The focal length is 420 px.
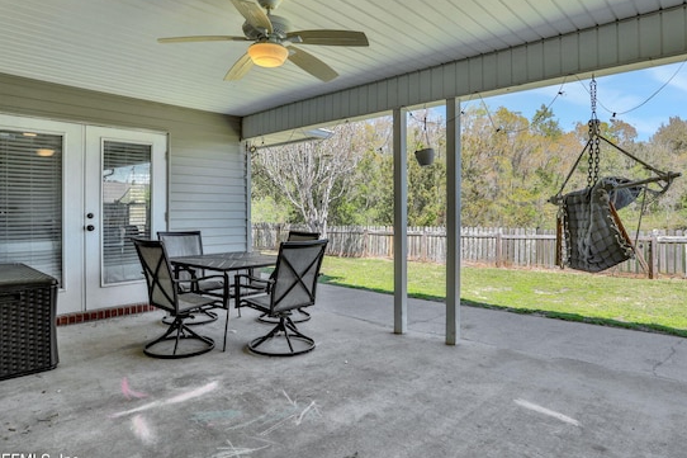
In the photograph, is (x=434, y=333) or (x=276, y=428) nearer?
(x=276, y=428)

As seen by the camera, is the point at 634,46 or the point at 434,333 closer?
the point at 634,46

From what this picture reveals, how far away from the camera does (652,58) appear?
2808 mm

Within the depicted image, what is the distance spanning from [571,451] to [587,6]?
8.77ft

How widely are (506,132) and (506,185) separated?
114 cm

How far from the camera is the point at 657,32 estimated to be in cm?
275

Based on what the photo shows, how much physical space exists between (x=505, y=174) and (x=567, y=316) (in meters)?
4.53

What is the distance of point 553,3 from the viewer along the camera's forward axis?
2666 millimetres

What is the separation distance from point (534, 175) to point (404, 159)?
17.4 feet

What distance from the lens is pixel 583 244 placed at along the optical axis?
3.09 meters

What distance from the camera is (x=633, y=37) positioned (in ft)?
9.34

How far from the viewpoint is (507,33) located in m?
3.16

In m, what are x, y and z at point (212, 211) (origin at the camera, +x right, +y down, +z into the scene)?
(-1.83, -0.25, 5.83)

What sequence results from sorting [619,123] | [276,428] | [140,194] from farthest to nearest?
1. [619,123]
2. [140,194]
3. [276,428]

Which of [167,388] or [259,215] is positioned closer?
[167,388]

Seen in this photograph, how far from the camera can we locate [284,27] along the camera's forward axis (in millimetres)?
2687

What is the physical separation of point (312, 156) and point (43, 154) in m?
5.85

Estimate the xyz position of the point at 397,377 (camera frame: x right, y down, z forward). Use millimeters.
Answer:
(391, 1073, 3082)

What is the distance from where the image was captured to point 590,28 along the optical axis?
3013 mm

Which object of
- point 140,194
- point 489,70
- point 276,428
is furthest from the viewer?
point 140,194

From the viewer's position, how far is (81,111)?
4600 millimetres

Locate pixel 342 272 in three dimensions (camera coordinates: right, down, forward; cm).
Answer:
(-1, 85, 841)

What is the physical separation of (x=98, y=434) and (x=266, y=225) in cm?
870
